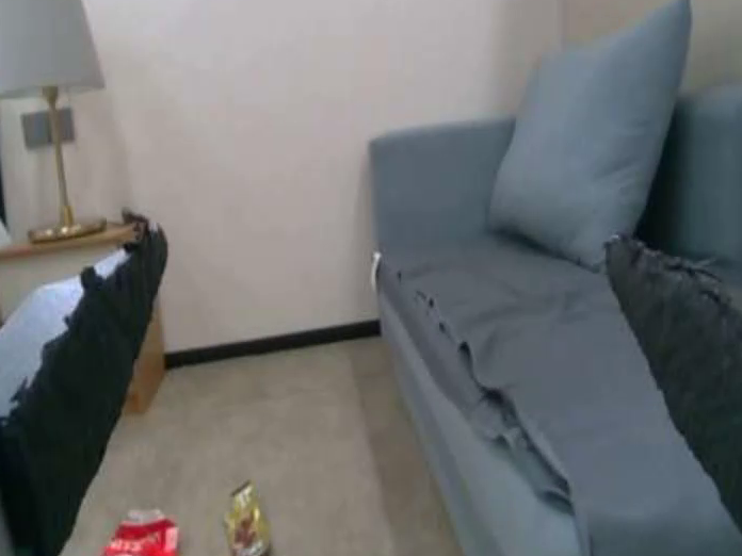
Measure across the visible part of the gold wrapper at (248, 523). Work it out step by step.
Physical span ≈ 8.8 cm
Edges: (225, 529), (266, 520)
Span in the image = √((266 − 225)² + (529 − 520)²) = 42 px
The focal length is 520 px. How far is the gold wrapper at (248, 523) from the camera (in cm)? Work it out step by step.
Depth = focal length × physical span / span in the image = 520 × 8.8 / 42 = 109.0 cm
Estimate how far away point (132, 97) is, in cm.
183.7
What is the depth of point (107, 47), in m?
1.809
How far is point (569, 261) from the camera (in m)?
1.239
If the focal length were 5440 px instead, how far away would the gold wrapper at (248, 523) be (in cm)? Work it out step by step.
Depth = focal length × physical span / span in the image = 5440 × 8.8 / 42 = 1139.8 cm
